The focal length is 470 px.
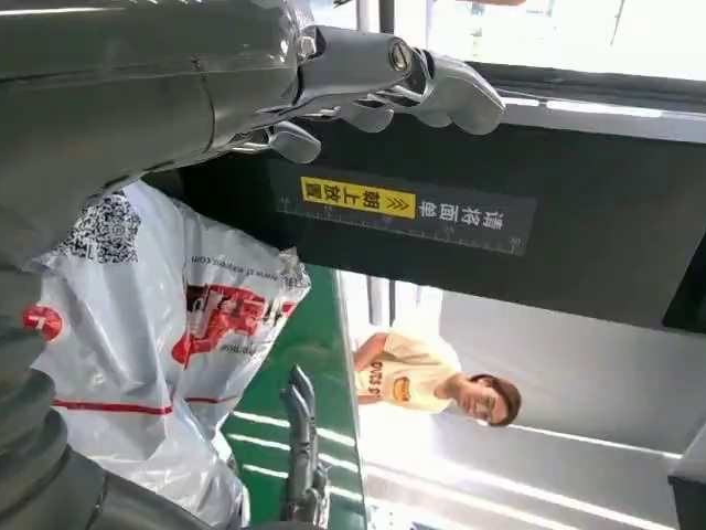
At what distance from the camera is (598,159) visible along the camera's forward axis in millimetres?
277

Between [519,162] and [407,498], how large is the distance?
10.386 feet

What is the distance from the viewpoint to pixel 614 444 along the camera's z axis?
125.74 inches

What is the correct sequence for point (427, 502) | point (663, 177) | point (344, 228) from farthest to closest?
point (427, 502), point (344, 228), point (663, 177)

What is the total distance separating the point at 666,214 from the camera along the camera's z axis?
280 millimetres

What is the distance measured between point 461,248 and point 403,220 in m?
0.048

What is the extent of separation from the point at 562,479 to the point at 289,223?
11.085 feet

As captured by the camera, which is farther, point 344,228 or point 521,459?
point 521,459

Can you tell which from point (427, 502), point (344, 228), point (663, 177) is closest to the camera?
point (663, 177)

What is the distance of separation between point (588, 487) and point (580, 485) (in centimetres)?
4.9

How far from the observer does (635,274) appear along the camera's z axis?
1.018 ft

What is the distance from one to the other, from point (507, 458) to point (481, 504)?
0.365m

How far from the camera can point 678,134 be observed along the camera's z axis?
26.2 centimetres

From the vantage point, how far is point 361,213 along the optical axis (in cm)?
35.8

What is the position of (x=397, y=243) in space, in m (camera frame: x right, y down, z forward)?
(0.035, -0.016, 0.362)

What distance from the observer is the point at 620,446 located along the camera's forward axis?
319.2 centimetres

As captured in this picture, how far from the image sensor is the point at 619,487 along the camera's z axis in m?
3.013

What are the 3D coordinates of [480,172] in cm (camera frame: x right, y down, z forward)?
(8.4, -6.1, 30.8)

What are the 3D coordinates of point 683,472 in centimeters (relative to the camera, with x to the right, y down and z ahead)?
(233.3, 146.5, 314.9)

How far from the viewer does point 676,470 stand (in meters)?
3.130

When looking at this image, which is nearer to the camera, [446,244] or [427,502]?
[446,244]

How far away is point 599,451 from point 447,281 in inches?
138.14
